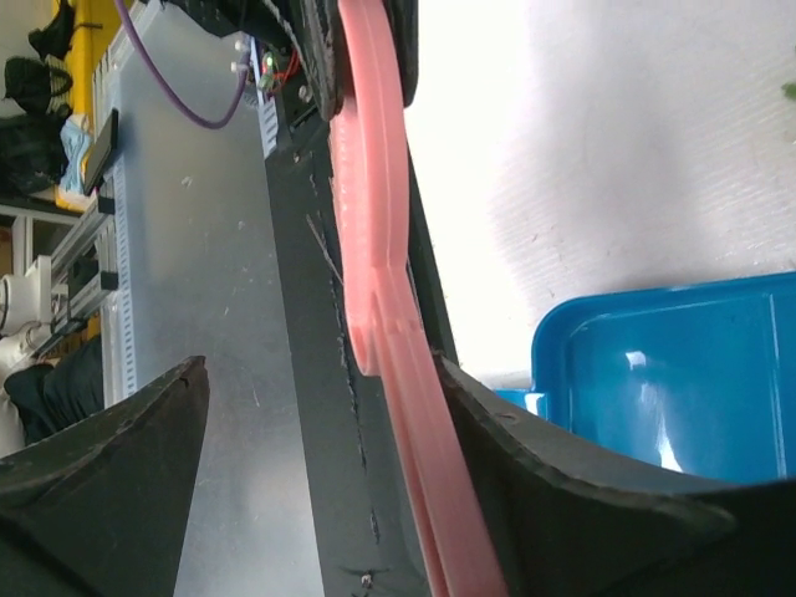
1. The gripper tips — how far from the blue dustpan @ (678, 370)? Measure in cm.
I estimate 20.0 cm.
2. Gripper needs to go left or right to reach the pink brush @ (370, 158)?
I'd say right.
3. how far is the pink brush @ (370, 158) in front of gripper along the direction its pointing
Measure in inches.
Around 0.4 in forward.
